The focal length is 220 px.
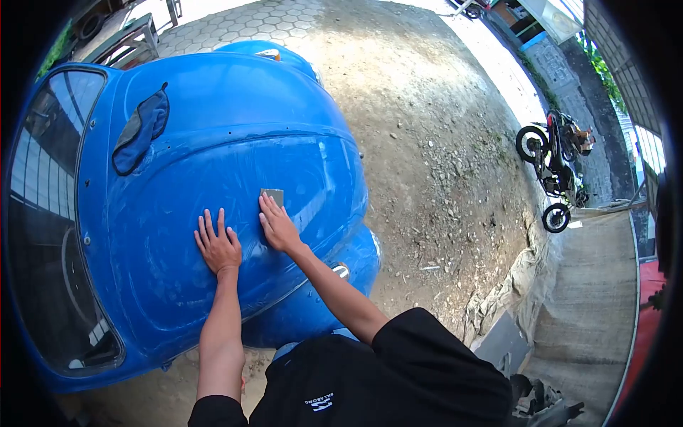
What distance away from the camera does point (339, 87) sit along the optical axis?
1.60 metres

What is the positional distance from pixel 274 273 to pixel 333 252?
23.5 cm

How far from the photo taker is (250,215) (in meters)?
0.53

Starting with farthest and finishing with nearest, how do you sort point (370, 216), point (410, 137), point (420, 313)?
point (410, 137) → point (370, 216) → point (420, 313)

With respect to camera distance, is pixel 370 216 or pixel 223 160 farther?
pixel 370 216

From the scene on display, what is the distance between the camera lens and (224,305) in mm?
339

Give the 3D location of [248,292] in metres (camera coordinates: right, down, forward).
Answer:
(-0.244, 0.187, 0.528)

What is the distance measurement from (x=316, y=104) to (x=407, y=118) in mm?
1279

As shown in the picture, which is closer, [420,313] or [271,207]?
[420,313]

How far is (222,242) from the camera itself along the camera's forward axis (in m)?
0.46

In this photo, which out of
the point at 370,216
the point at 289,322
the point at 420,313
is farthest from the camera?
the point at 370,216

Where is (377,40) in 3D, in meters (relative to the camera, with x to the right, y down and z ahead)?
(0.427, -2.029, 1.789)

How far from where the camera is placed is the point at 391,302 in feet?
5.16

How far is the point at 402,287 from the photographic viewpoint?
5.301 feet

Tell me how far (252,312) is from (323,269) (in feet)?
0.89

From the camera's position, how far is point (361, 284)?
0.85 metres

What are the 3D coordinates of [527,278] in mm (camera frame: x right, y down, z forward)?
(2430, 730, 1959)

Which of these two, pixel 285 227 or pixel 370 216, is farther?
pixel 370 216

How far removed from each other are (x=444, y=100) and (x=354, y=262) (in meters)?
2.21

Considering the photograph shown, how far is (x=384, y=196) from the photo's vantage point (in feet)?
5.46

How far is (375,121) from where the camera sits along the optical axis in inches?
66.77

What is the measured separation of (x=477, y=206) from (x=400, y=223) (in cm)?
99.9

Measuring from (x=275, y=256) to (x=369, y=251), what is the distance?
1.436ft
